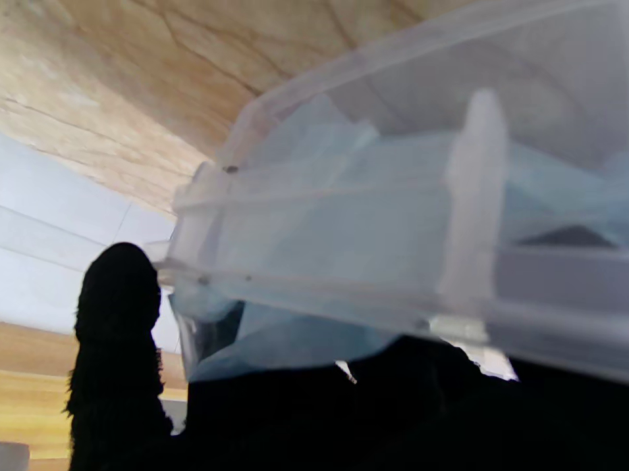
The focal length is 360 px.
Point (8, 364) has a depth from the camera of 0.25 metres.
The segment joining point (139, 18) and point (63, 68) has a length of 0.05 metres.
The distance between the lens and point (298, 330) is 0.10 metres.
In the real scene, point (550, 87) and point (8, 364) are separated by 0.35 metres, point to point.
The range from the camera to point (63, 68) is 0.13 metres.
Of point (27, 20) and point (550, 87), the camera is closer to point (550, 87).
Relative to the camera, point (139, 18) sits at a depth of 0.10 metres.
